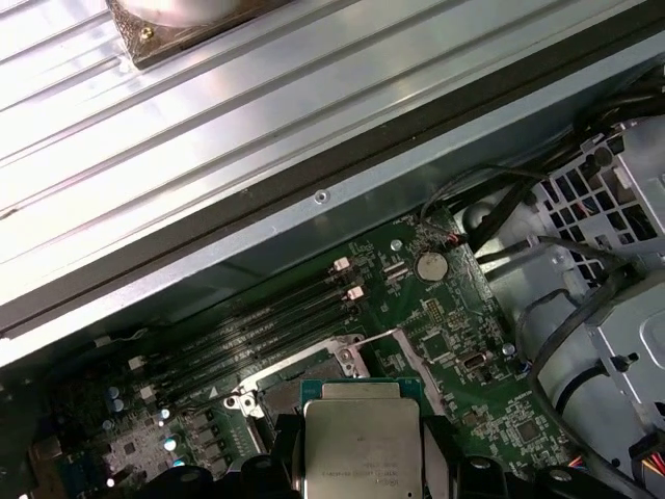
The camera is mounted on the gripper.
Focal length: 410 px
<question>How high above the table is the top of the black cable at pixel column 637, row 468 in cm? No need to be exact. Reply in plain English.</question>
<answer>Its top is 4cm up.</answer>
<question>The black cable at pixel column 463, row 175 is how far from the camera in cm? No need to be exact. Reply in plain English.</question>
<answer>Depth: 24cm.</answer>
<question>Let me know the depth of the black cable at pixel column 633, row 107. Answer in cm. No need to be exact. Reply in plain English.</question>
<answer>Looks like 20cm.</answer>
